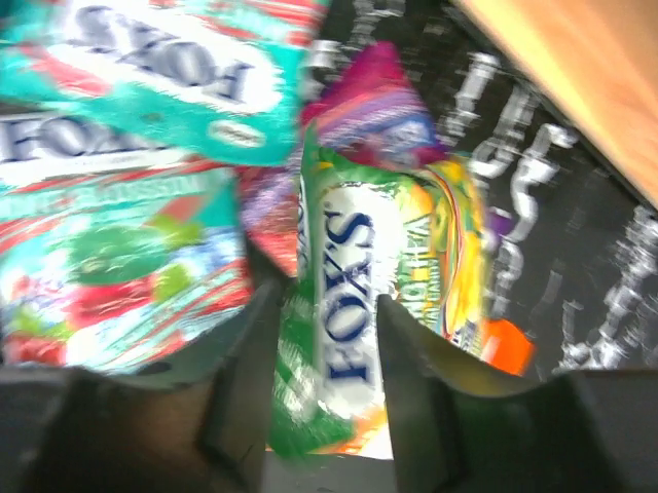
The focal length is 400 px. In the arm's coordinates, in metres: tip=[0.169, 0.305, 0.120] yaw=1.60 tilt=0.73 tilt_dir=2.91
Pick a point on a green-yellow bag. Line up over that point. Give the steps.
Green-yellow bag: pixel (355, 257)
Where the gripper would land: (321, 294)
Offset right in the image ≈ 0.013 m
Offset up in the image ≈ 0.015 m
Image right, in the arm's axes = (cos(yaw), sin(yaw)) = (cos(1.60), sin(1.60)) = (-0.029, 1.000)
Image up, in the arm's axes = (-sin(yaw), cos(yaw)) = (-1.000, -0.029)
Move = offset right × image right + offset up × image up = 0.013 × (-0.029, 1.000) + 0.015 × (-1.000, -0.029) = (-0.015, 0.013) m
Goal = tip + move = (0.169, 0.305) + (-0.015, 0.013) = (0.154, 0.318) m
Distance to move = √((-0.015)² + 0.013²) = 0.01985 m
Lined up to begin with (within 0.02 m)? 0.01985 < 0.02, so yes
